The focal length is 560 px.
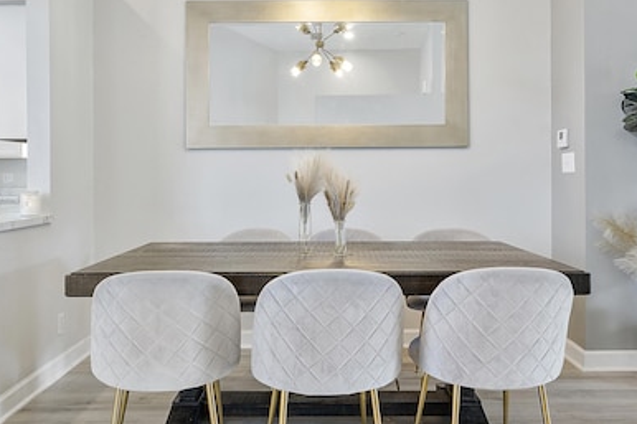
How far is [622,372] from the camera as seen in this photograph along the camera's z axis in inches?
127

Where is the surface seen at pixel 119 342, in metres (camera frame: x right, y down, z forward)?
(-0.64, 0.42, 1.85)

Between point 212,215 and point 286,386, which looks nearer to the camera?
point 286,386

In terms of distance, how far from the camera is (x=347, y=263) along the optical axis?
235cm

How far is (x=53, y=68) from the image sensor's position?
10.1 feet

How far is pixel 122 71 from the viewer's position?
3.70 m

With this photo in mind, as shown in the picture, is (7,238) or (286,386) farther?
(7,238)

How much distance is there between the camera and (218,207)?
3760 millimetres

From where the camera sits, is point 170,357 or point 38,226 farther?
point 38,226

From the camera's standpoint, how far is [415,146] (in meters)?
3.68

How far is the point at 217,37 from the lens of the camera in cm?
366

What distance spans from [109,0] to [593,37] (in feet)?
9.96

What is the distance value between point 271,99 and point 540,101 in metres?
1.78

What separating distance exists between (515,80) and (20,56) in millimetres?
3045

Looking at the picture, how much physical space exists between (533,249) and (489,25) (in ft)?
4.97

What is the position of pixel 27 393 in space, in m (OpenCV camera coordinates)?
(-1.46, 0.90, 2.88)

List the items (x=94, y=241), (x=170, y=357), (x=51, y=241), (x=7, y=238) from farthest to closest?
(x=94, y=241), (x=51, y=241), (x=7, y=238), (x=170, y=357)

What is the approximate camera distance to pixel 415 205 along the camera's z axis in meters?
3.74

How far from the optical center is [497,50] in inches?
144

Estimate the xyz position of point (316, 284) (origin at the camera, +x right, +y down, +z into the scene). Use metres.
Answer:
(-0.01, 0.22, 1.78)

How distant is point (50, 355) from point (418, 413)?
2.06 meters

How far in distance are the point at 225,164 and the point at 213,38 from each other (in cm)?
84

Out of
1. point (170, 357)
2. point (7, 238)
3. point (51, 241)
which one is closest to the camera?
point (170, 357)
